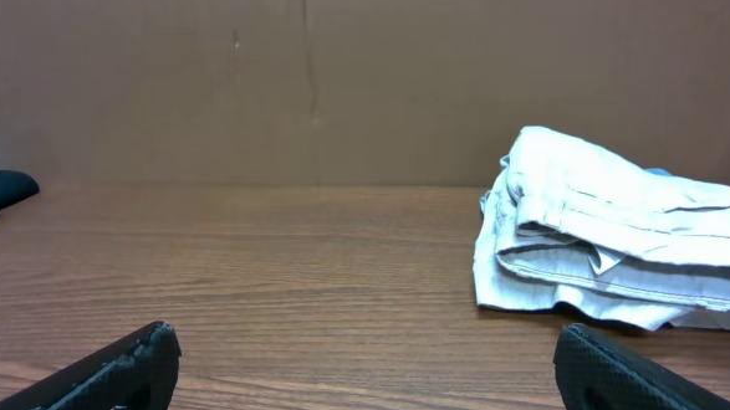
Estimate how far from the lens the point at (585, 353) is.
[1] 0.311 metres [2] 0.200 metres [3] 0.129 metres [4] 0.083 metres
4
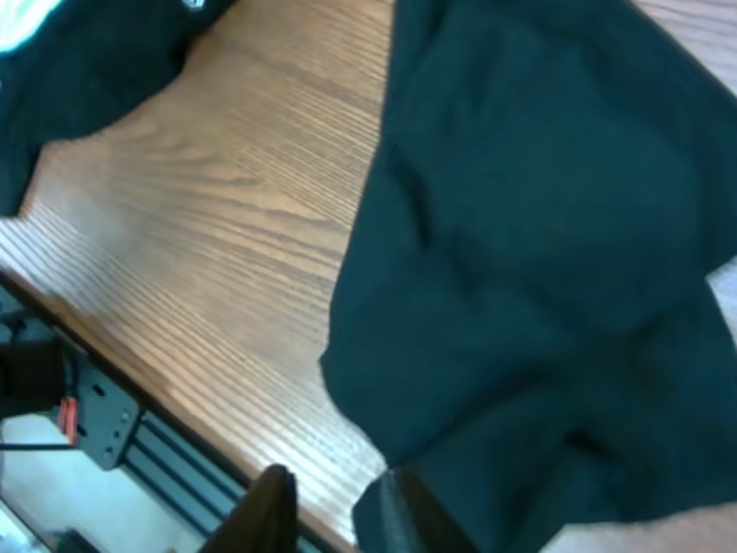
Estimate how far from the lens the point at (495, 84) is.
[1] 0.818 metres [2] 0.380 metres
2
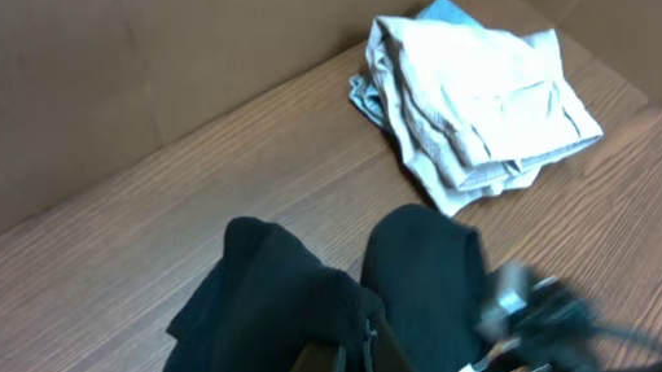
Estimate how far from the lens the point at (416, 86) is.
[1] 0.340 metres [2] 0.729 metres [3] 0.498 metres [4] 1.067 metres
3
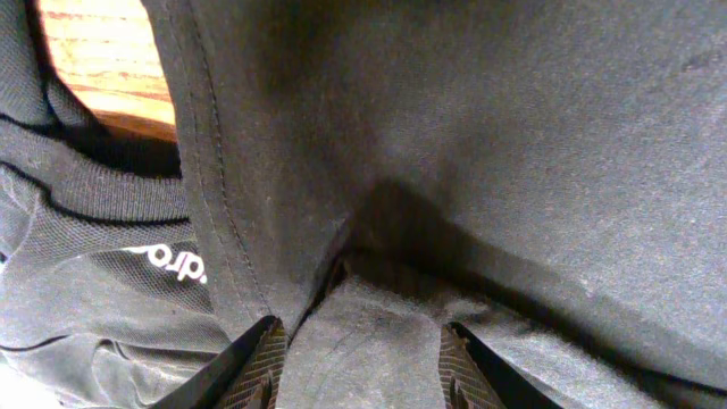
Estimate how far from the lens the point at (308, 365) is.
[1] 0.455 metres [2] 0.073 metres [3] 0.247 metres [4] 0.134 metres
4
